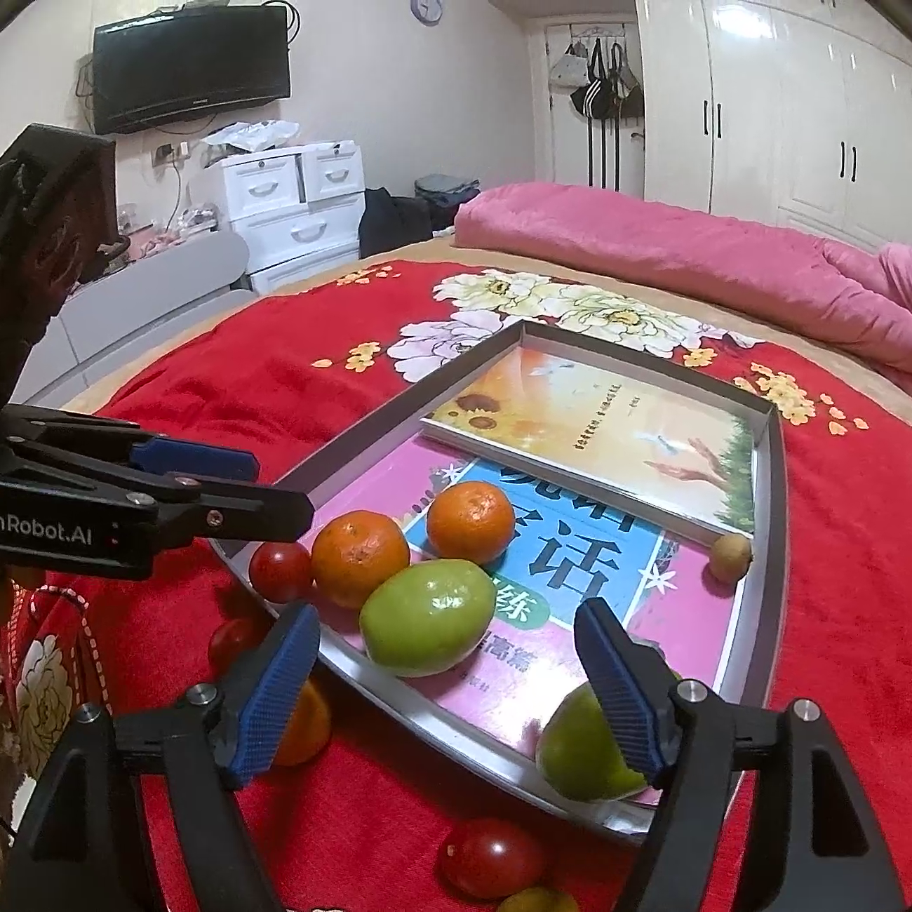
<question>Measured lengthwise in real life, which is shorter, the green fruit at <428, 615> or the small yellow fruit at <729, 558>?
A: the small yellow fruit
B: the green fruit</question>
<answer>A</answer>
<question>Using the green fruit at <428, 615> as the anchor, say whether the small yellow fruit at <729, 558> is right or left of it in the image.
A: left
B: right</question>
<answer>B</answer>
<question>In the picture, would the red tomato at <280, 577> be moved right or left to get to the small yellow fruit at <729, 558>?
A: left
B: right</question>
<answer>B</answer>
